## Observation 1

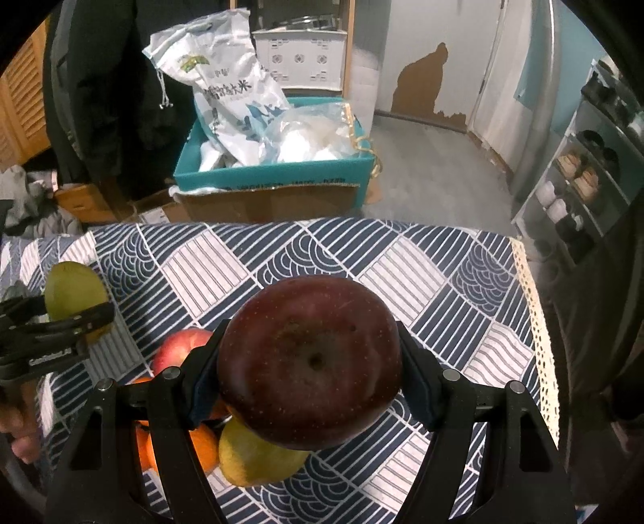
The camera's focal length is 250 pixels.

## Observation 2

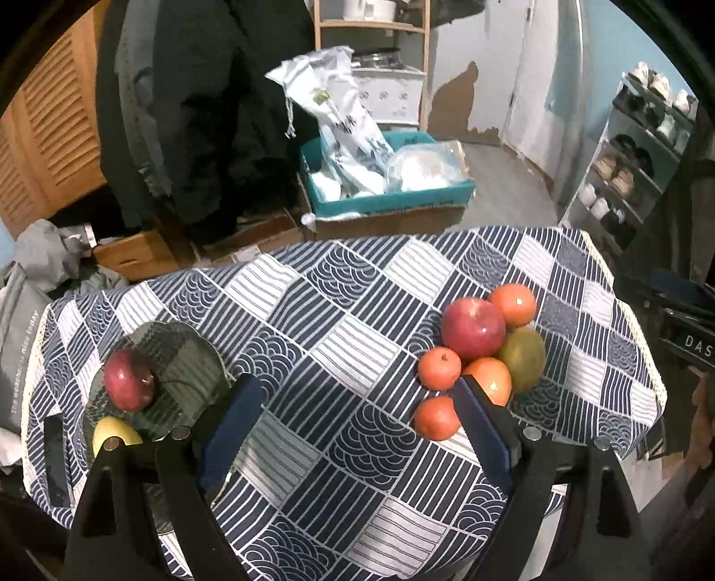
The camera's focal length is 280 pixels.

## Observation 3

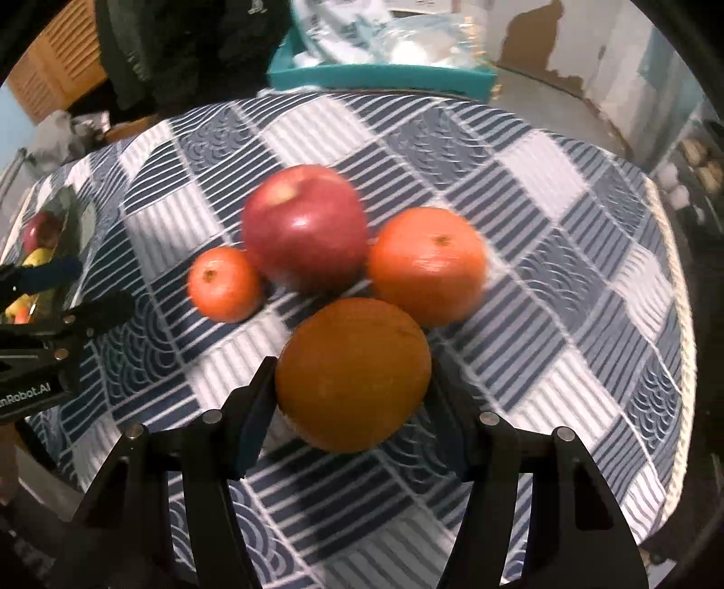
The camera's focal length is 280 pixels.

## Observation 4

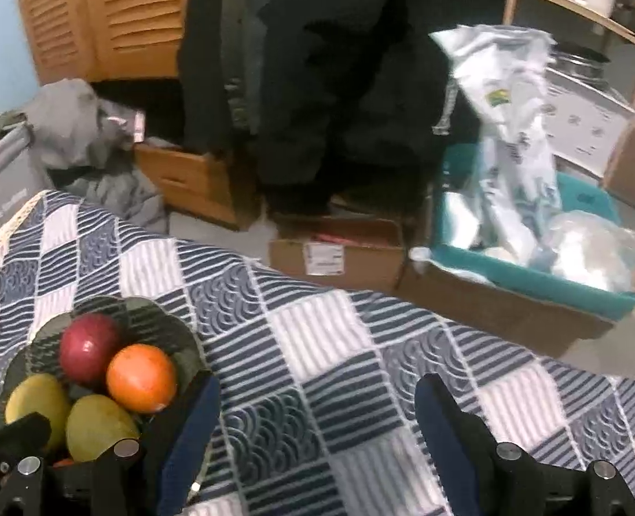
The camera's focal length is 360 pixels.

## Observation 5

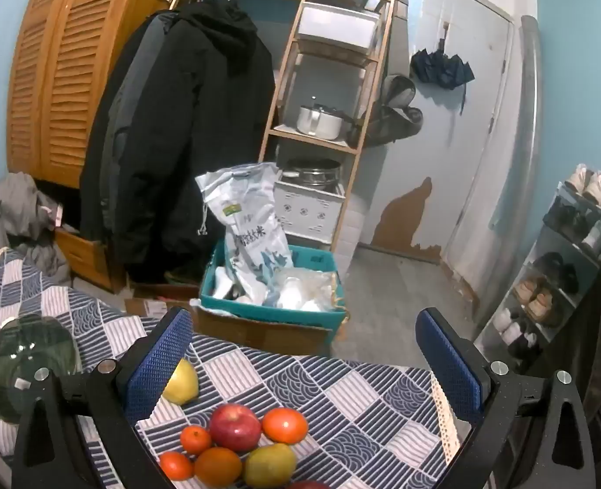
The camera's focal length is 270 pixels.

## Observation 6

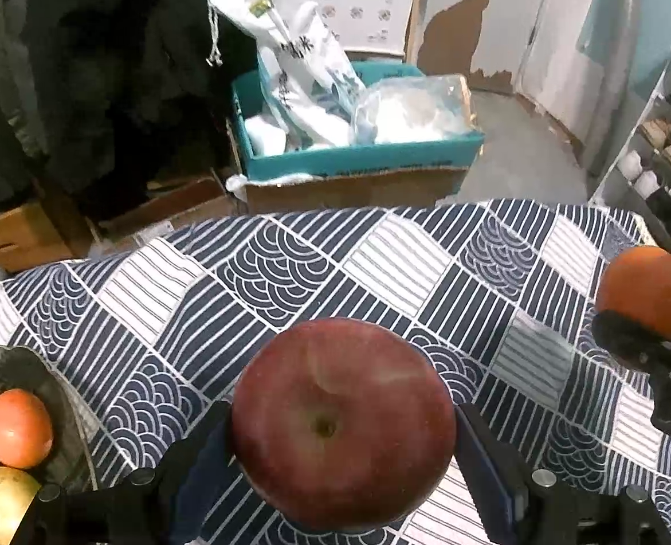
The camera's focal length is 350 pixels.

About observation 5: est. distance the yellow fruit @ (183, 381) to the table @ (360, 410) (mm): 297
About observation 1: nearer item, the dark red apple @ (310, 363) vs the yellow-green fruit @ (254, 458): dark red apple
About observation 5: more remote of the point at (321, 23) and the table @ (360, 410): point at (321, 23)
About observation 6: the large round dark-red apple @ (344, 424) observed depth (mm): 87
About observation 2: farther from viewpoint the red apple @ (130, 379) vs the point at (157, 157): point at (157, 157)
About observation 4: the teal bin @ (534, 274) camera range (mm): 412
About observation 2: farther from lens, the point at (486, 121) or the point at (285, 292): point at (486, 121)
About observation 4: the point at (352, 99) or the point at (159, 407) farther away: point at (352, 99)
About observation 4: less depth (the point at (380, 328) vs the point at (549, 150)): point at (380, 328)
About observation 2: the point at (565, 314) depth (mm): 338
